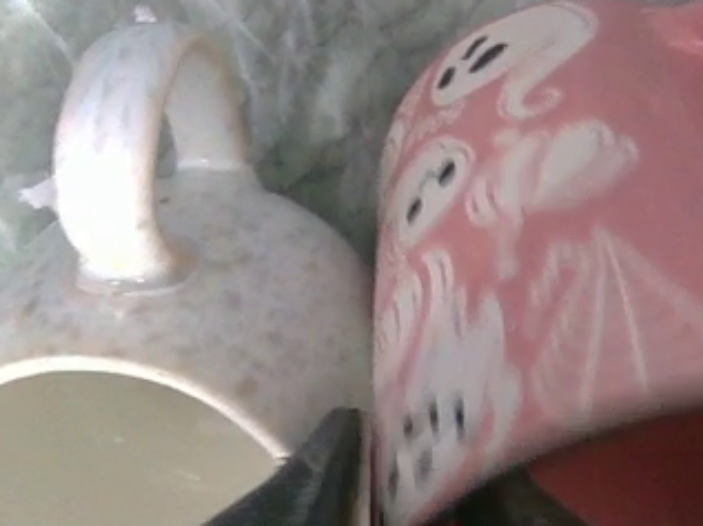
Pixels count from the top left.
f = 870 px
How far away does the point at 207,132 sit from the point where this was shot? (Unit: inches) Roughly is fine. 8 in
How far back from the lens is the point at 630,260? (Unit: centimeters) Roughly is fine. 10 cm
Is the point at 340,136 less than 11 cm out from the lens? No
